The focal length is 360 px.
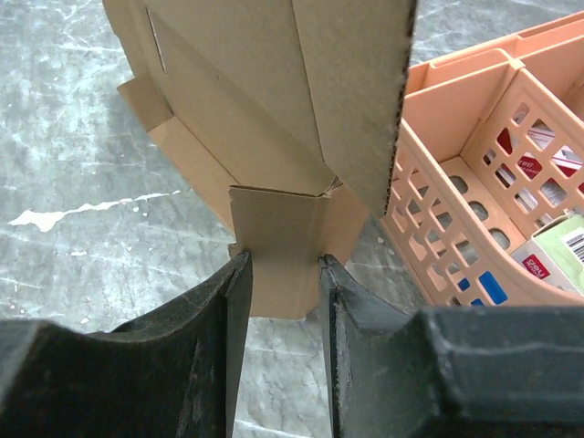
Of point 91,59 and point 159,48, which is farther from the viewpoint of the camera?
point 91,59

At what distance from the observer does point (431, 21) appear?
1.164ft

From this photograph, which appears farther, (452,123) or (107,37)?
(107,37)

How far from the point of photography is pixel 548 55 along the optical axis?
8.09 inches

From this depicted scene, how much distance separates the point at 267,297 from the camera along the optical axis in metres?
0.171

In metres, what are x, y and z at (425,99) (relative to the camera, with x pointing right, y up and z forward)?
(0.069, 0.064, 0.194)

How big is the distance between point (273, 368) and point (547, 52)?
24.1 centimetres

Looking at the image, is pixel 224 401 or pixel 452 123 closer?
pixel 224 401

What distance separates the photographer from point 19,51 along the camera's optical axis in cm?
34.8

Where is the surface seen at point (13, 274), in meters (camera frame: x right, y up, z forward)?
(-0.193, -0.039, 0.239)

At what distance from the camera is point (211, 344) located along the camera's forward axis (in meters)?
0.082

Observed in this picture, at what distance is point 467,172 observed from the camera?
263mm

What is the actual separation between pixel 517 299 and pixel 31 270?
287 millimetres

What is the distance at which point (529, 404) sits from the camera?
0.094 ft

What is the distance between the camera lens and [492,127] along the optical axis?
0.230 metres

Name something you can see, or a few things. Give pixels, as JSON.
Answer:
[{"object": "paper box", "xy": [255, 91]}]

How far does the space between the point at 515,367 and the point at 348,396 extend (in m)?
0.035

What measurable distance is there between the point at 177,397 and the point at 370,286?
18.3 cm
